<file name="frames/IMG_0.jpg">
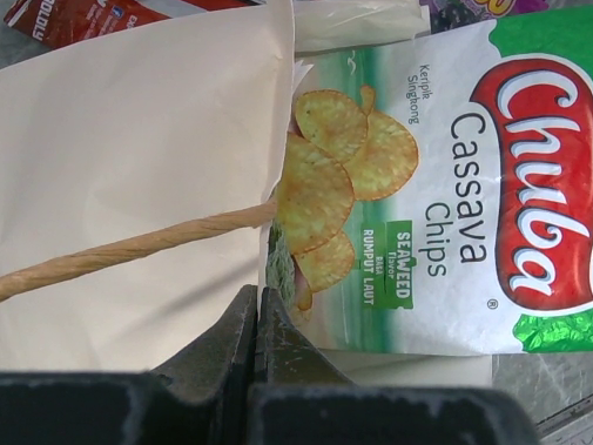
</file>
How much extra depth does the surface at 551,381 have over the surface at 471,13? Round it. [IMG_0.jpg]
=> 4 inches
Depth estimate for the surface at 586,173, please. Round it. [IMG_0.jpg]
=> 9 inches
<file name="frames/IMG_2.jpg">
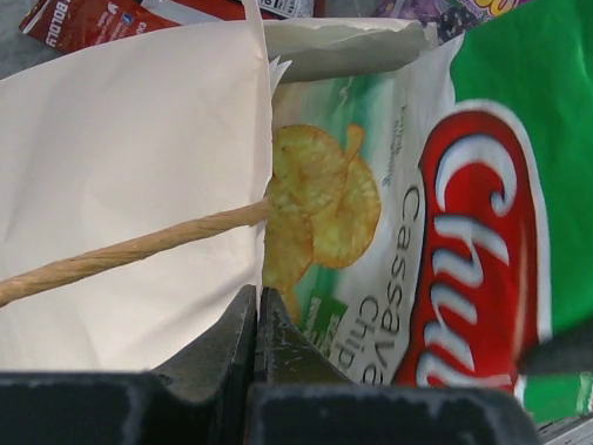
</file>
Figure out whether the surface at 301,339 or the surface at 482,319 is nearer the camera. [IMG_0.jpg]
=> The surface at 301,339
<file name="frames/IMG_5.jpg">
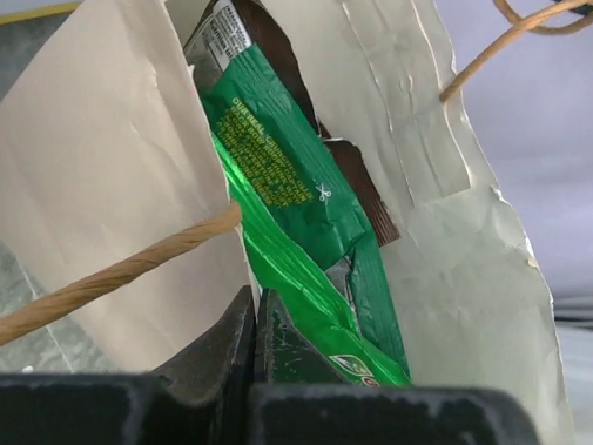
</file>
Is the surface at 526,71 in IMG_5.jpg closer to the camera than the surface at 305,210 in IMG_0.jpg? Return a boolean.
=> False
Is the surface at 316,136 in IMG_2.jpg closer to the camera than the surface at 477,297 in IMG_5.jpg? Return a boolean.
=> True
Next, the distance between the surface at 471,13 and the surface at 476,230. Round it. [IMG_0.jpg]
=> 10 inches
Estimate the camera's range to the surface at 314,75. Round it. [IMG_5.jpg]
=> 11 inches
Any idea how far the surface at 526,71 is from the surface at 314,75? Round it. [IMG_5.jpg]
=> 15 inches
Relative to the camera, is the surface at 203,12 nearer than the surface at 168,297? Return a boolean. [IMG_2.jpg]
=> False
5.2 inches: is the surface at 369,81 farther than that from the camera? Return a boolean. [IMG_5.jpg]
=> True
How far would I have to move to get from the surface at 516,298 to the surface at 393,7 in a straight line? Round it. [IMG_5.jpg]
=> 7 inches
